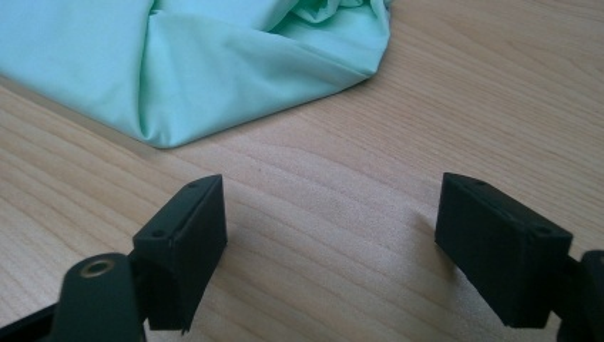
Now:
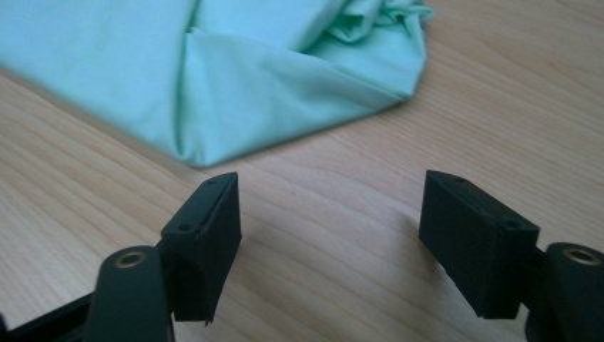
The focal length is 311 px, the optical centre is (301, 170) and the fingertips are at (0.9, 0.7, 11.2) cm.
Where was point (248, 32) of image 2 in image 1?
[214, 13]
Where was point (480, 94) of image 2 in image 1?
[442, 72]
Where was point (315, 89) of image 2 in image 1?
[281, 67]
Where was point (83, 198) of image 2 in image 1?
[42, 182]
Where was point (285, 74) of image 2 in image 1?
[250, 53]
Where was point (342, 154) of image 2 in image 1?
[308, 131]
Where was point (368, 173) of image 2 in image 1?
[333, 148]
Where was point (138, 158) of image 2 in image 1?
[101, 141]
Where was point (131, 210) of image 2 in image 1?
[94, 192]
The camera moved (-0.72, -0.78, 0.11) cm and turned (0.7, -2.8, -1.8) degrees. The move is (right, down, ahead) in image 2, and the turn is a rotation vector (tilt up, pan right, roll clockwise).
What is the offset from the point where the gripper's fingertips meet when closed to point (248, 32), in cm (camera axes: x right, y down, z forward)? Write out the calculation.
Match in image 1: (214, 13)
Lens distortion: small
With the camera's turn undone = (214, 13) rotated by (-0.7, 2.8, 1.8) degrees = (235, 17)
Shift in y = 17 - 32 = -15 px
Pixels from centre = 17 - 170 = -153 px
Depth = (focal length * move down - pixels from centre * move ahead) / shift = (311 * (-0.78) - (-153) * 0.11) / (-15) = (-242.58 - (-16.83)) / (-15) = -225.75 / (-15) = 15.1 cm
Right of the camera = (x - centre x) * depth / focal length = (248 - 301) * 15.1 / 311 = -2.6 cm
Down from the camera = (y - centre y) * depth / focal length = (32 - 170) * 15.1 / 311 = -6.7 cm
Offset = (right, down, depth) - fingertips = (-2.6, -6.7, 15.1) - (0.9, 0.7, 11.2) = (-3.5, -7.4, 3.9) cm
Between the fingers? no
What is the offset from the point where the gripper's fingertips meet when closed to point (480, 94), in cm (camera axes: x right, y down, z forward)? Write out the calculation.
Match in image 1: (442, 72)
Lens distortion: small
With the camera's turn undone = (442, 72) rotated by (-0.7, 2.8, 1.8) degrees = (463, 79)
Shift in x = 463 - 480 = -17 px
Pixels from centre = 463 - 301 = 162 px
Depth = (focal length * move right - pixels from centre * move ahead) / shift = (311 * (-0.72) - 162 * 0.11) / (-17) = (-223.92 - 17.82) / (-17) = -241.74 / (-17) = 14.2 cm
Right of the camera = (x - centre x) * depth / focal length = (480 - 301) * 14.2 / 311 = 8.2 cm
Down from the camera = (y - centre y) * depth / focal length = (94 - 170) * 14.2 / 311 = -3.5 cm
Offset = (right, down, depth) - fingertips = (8.2, -3.5, 14.2) - (0.9, 0.7, 11.2) = (7.3, -4.2, 3.0) cm
Between the fingers? no
